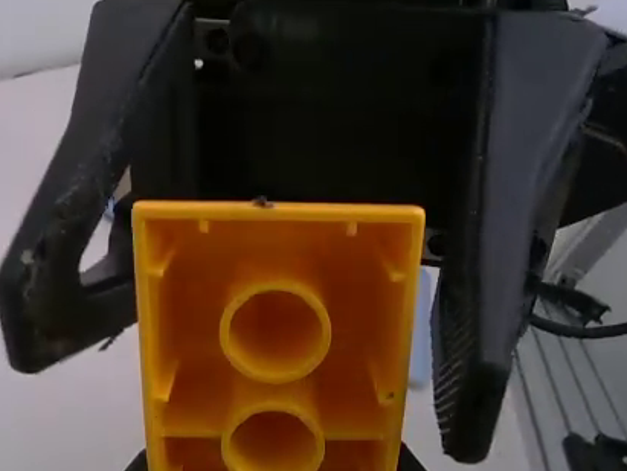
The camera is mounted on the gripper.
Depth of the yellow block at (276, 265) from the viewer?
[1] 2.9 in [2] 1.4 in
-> [1]
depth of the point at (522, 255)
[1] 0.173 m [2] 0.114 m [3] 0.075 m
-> [3]
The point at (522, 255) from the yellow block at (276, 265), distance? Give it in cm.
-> 3.0 cm.
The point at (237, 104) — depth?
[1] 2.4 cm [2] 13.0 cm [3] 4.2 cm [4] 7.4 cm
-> [2]
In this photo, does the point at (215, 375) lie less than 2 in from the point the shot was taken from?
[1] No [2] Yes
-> [1]
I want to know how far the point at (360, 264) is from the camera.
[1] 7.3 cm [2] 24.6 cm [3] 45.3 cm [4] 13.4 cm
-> [1]
